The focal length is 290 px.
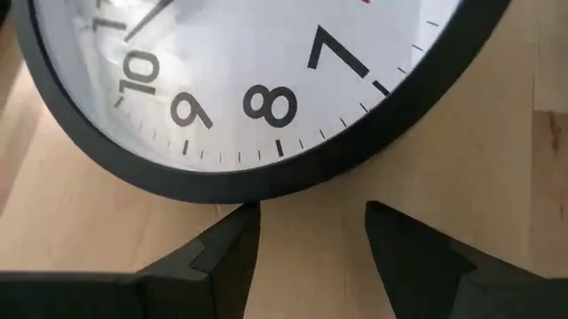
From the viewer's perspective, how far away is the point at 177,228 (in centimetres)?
14.0

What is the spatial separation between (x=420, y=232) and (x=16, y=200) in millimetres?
198

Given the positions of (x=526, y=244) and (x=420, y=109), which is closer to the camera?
(x=420, y=109)

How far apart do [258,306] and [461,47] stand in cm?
12.3

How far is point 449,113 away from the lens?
0.137 m

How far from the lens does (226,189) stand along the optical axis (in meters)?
0.090

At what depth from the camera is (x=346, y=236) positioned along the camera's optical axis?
0.130 meters

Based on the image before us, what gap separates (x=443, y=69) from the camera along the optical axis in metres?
0.074

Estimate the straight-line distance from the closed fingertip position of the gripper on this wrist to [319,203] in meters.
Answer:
0.026

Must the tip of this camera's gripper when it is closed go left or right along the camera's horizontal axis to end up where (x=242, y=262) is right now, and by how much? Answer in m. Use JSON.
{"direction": "left", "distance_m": 0.022}

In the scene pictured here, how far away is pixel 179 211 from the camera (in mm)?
142

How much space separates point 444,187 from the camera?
129mm

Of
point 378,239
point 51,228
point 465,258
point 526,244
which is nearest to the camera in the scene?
point 465,258

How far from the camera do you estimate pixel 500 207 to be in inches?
4.88

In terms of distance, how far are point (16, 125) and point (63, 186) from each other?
2.11 inches

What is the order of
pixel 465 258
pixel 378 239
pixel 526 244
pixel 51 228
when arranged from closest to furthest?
1. pixel 465 258
2. pixel 378 239
3. pixel 526 244
4. pixel 51 228

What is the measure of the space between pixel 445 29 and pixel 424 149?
0.071 metres

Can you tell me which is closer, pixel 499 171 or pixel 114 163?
pixel 114 163

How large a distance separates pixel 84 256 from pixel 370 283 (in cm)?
13.9

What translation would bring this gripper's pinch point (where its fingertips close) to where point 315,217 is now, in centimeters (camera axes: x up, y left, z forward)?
(-0.7, -0.4, 2.4)

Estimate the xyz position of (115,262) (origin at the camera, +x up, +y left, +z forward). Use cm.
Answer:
(-4.9, 8.3, 13.9)

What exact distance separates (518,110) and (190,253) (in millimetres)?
154

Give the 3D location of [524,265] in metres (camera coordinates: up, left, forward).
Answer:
(-0.043, -0.098, 0.117)

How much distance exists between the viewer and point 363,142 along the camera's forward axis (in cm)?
8.0

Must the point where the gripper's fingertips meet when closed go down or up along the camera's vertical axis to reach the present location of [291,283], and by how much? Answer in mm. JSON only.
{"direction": "down", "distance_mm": 35}

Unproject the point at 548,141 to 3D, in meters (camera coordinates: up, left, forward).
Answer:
(0.009, -0.118, 0.128)

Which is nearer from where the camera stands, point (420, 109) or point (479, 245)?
point (420, 109)
